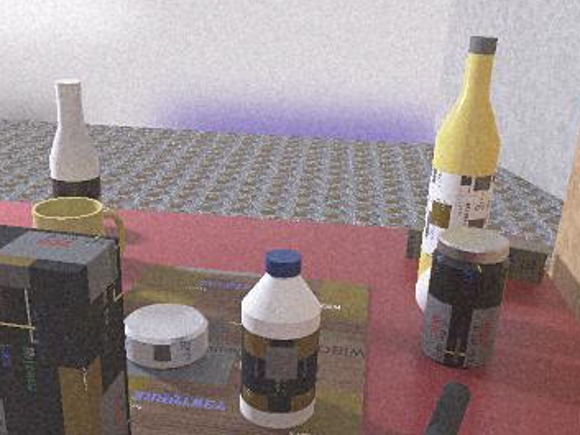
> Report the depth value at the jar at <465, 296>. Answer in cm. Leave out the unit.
65.6
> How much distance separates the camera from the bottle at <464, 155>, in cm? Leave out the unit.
80.9
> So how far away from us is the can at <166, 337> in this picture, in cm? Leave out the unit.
64.6
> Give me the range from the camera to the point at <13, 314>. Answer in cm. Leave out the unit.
39.3
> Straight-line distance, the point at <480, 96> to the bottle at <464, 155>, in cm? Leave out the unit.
6.9
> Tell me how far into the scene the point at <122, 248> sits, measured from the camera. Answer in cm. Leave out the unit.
83.7
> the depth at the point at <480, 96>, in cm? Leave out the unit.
80.8
